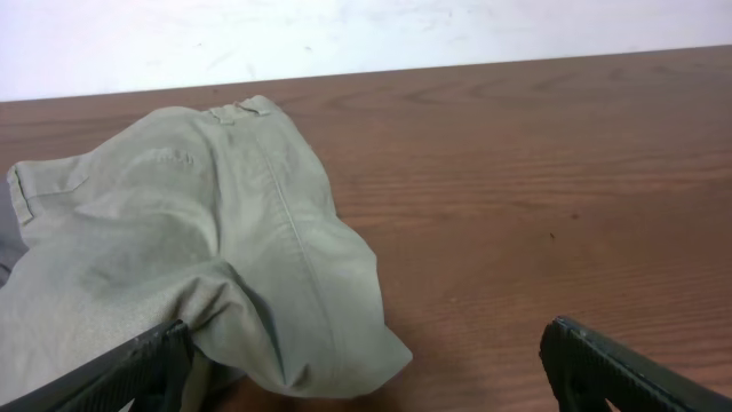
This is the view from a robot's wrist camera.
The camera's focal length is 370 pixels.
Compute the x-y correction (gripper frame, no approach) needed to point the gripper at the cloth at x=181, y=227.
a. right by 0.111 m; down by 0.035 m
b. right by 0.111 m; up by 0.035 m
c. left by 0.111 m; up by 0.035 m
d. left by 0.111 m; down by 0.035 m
d
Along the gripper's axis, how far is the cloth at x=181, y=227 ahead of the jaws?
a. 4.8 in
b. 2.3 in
a
